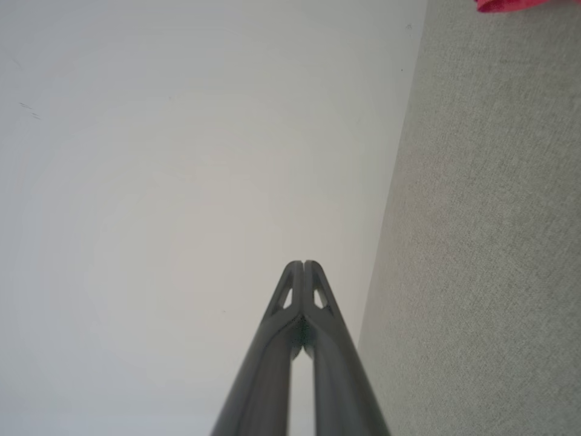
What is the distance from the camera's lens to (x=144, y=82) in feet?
1.780

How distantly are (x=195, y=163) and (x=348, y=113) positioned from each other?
0.326 metres

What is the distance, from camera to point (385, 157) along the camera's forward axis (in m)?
0.611

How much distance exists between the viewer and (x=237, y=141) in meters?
0.605

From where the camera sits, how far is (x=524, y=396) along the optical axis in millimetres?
155

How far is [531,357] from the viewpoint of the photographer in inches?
5.92

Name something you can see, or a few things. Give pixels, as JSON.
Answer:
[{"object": "garment", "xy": [518, 5]}]

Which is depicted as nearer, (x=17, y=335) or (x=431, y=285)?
(x=431, y=285)

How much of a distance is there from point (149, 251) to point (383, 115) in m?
0.574

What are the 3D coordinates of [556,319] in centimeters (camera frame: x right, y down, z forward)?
(12.8, 4.9, 13.5)

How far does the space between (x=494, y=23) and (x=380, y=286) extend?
12.72 inches

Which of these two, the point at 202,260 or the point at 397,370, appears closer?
the point at 397,370

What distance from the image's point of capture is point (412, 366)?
29.3 centimetres

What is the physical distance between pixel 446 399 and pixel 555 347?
4.94 inches

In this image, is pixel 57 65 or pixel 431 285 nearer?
pixel 431 285

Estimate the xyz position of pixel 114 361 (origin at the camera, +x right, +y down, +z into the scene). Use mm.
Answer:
(-476, 387, 811)

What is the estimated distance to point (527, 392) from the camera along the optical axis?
0.501ft

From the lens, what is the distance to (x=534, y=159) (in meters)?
0.146
